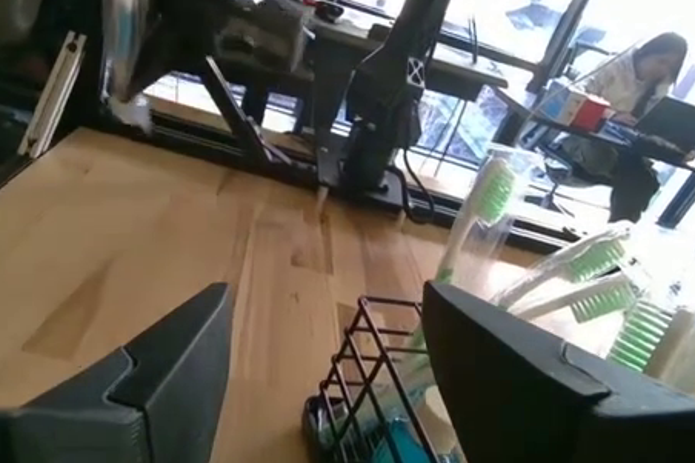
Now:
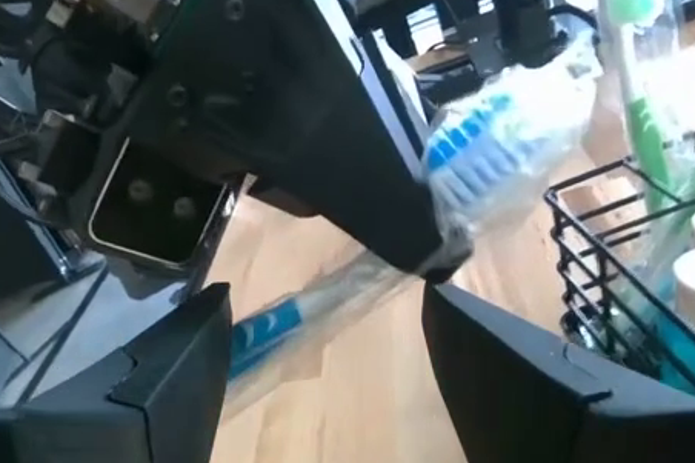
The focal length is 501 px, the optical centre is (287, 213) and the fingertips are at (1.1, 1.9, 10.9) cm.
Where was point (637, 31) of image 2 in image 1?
[478, 224]
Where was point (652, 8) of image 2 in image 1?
[496, 216]
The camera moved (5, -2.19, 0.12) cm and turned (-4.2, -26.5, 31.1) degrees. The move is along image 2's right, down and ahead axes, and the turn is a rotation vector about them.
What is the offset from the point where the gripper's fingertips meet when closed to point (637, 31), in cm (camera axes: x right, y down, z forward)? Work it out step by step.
In image 1: (478, 224)
Lens distortion: small
Corrected for the turn = (478, 224) rotated by (4.2, 26.5, -31.1) degrees = (774, -30)
Parallax in x = 774 - 637 = 137 px
Pixels from centre = 774 - 287 = 487 px
Depth = (focal length * move right - pixels from centre * move ahead) / parallax = (501 * 5 - 487 * 0.12) / 137 = (2505 - 58.44) / 137 = 2446.56 / 137 = 17.9 cm
Right of the camera ≈ 12.7 cm
Down from the camera ≈ -6.5 cm
From the fingertips = (right, down, depth) - fingertips = (12.7, -6.5, 17.9) - (1.1, 1.9, 10.9) = (11.6, -8.4, 7.0) cm
Would the fingertips close on that exact spot? no
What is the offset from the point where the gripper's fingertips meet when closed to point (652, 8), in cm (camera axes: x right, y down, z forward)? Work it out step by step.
In image 1: (496, 216)
Lens distortion: small
Corrected for the turn = (496, 216) rotated by (4.2, 26.5, -31.1) degrees = (798, -57)
Parallax in x = 798 - 652 = 146 px
Pixels from centre = 798 - 287 = 511 px
Depth = (focal length * move right - pixels from centre * move ahead) / parallax = (501 * 5 - 511 * 0.12) / 146 = (2505 - 61.32) / 146 = 2443.68 / 146 = 16.7 cm
Right of the camera = (x - centre x) * depth / focal length = (652 - 287) * 16.7 / 501 = 12.2 cm
Down from the camera = (y - centre y) * depth / focal length = (8 - 213) * 16.7 / 501 = -6.8 cm
From the fingertips = (right, down, depth) - fingertips = (12.2, -6.8, 16.7) - (1.1, 1.9, 10.9) = (11.1, -8.7, 5.8) cm
Would the fingertips close on that exact spot? no
